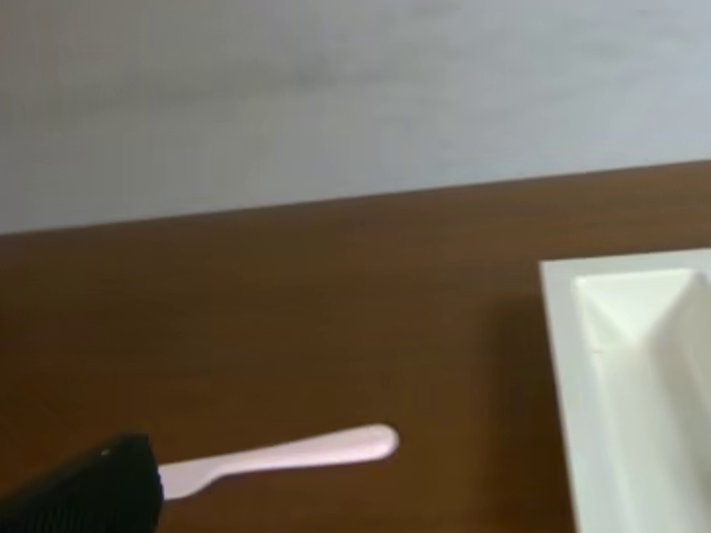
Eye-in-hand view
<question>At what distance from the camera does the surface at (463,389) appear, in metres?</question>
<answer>0.363</answer>
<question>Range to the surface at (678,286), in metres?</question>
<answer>0.338</answer>
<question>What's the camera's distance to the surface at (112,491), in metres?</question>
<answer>0.092</answer>
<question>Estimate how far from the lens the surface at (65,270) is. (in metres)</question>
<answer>0.608</answer>
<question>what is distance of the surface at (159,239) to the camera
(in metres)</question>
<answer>0.629</answer>
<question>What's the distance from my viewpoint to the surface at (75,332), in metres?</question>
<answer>0.508</answer>
